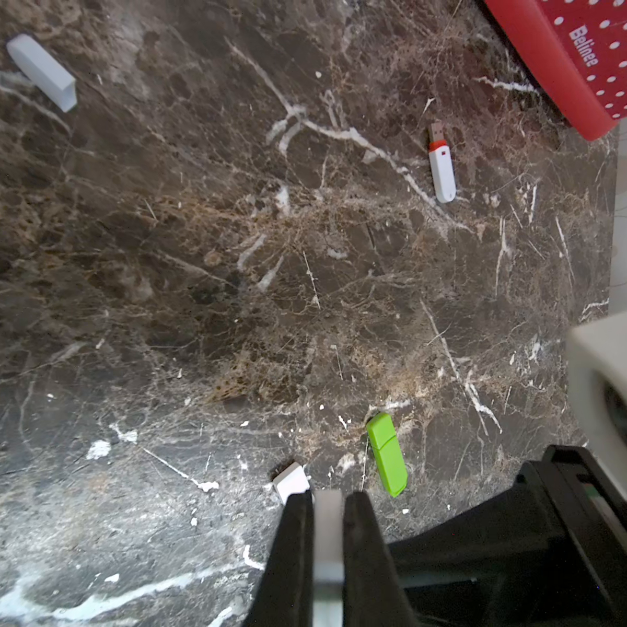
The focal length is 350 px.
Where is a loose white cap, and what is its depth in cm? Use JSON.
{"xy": [44, 71], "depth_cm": 12.7}
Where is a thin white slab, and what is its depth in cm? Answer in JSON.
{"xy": [328, 534], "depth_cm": 8.2}
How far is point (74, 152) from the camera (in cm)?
14.7
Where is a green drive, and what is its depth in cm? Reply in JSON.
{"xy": [386, 455], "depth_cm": 24.7}
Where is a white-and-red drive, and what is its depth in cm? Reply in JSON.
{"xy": [441, 163], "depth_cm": 26.9}
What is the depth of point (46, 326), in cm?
14.4
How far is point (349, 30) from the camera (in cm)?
22.5
